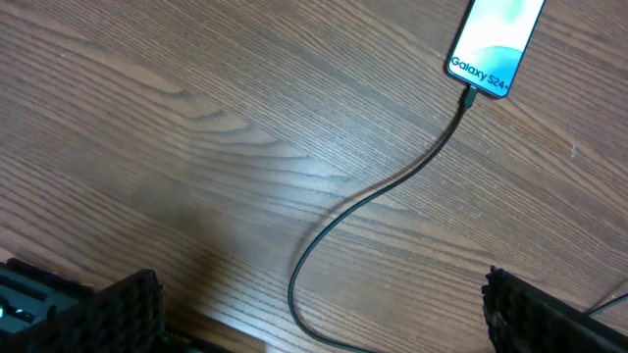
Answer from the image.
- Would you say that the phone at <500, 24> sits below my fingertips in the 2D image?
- no
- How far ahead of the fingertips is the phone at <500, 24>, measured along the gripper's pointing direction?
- ~30.5 cm
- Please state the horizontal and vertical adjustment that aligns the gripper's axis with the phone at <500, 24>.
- 19.9 cm right, then 7.1 cm up
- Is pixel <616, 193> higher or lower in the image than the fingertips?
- higher
